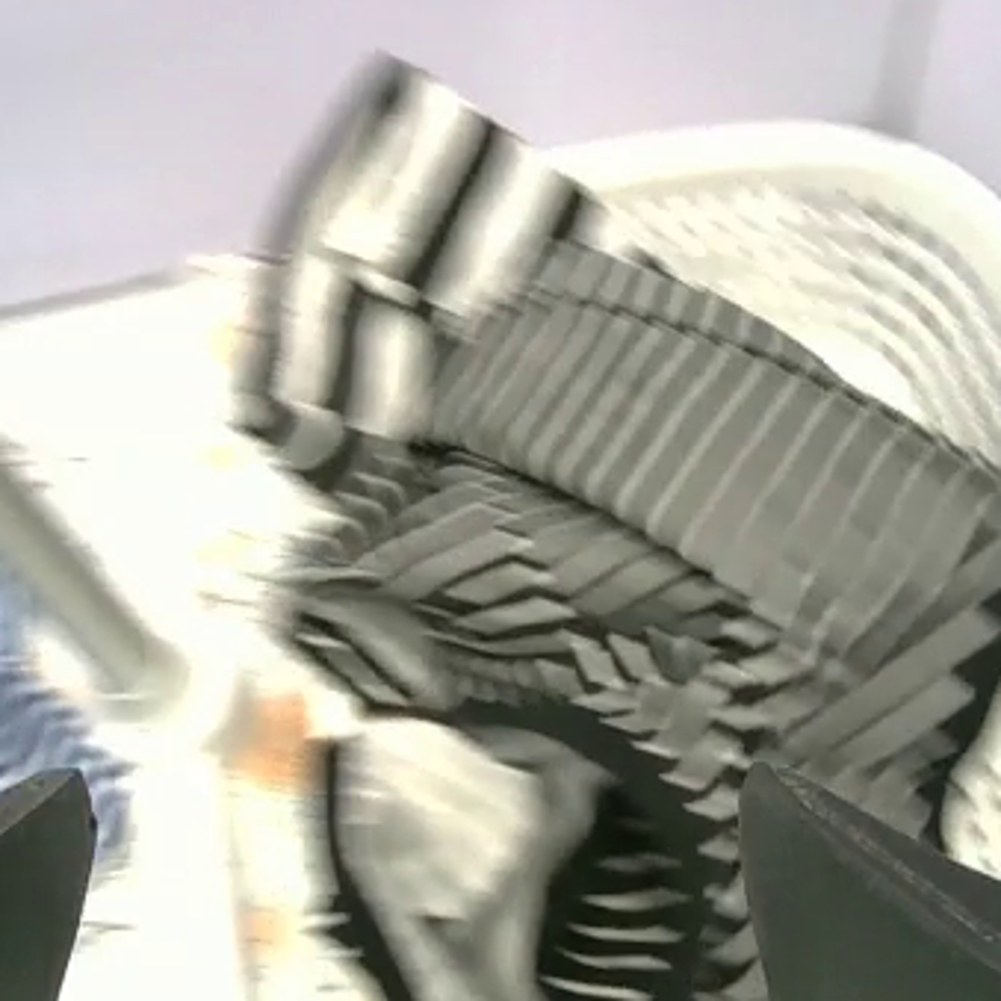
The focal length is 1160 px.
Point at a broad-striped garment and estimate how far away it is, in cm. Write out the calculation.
Position in the image: (636, 553)
Edge pixels: (342, 939), (763, 325)
Span in the image = √((763 − 342)² + (939 − 325)²) = 744 px
Physical span ≈ 18.7 cm
Depth = focal length × physical span / span in the image = 1160 × 18.7 / 744 = 29.2 cm
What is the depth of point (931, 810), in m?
0.294
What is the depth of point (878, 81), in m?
0.518
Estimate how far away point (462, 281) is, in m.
0.394
